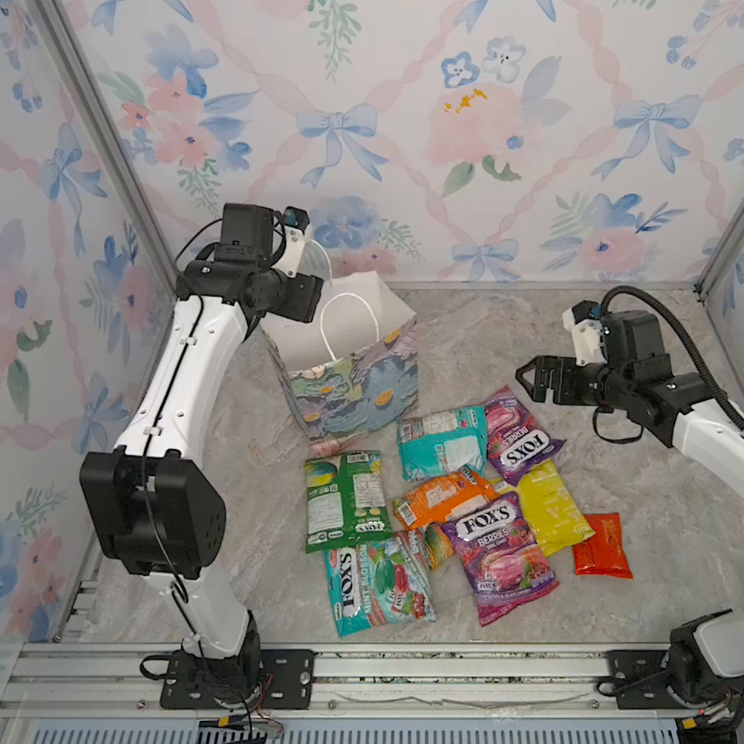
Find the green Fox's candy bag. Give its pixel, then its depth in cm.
(386, 581), 81.1 cm
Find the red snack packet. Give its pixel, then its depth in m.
(604, 554), 0.858 m
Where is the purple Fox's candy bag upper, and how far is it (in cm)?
(517, 443), 95.7 cm
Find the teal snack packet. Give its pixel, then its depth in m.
(441, 444), 0.946 m
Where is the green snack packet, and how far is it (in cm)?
(346, 498), 88.6 cm
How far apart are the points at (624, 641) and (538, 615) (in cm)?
12.2
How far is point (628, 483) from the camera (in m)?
0.946
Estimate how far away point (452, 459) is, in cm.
92.1
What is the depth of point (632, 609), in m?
0.817
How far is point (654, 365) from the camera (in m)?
0.658
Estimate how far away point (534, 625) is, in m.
0.804
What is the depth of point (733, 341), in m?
1.189
